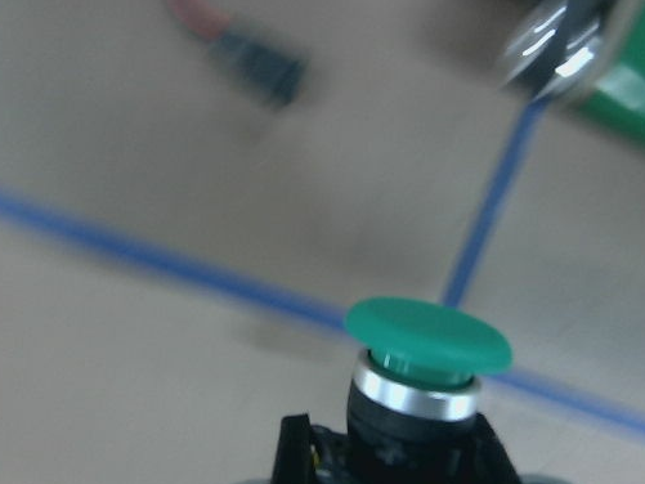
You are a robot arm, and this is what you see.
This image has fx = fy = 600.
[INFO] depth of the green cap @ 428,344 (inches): 5
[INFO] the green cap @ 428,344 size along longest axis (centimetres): 4
